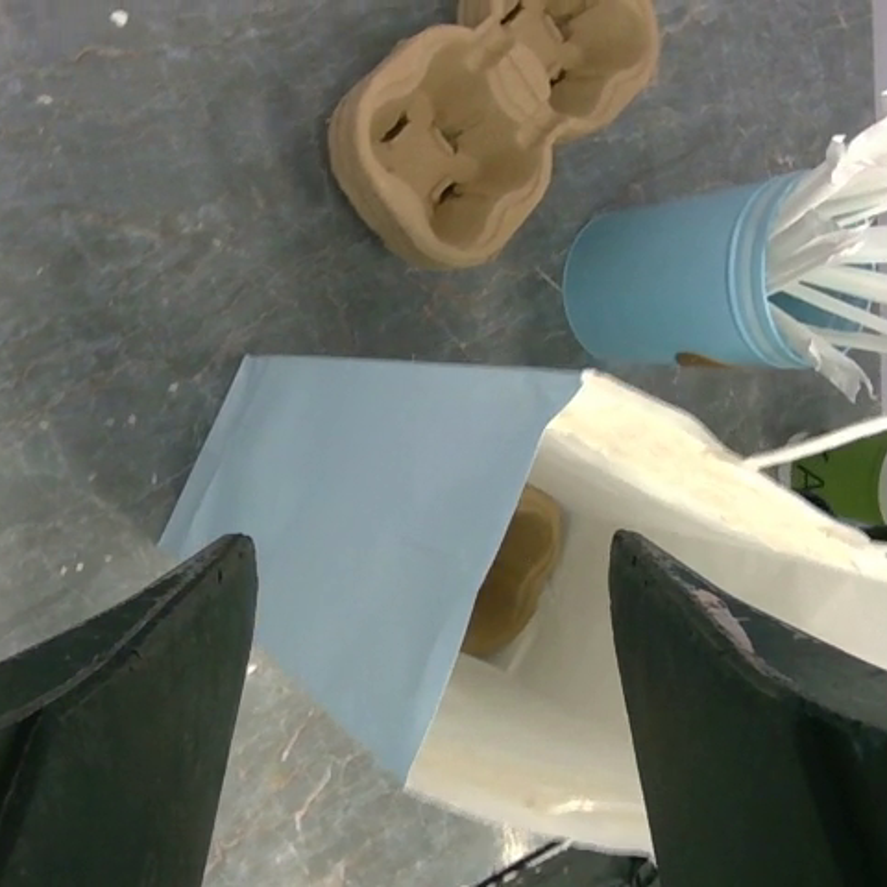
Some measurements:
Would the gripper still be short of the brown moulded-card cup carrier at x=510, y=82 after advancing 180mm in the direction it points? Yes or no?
Yes.
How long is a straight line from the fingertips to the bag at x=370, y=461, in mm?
129mm.
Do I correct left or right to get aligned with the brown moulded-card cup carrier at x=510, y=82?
Right.
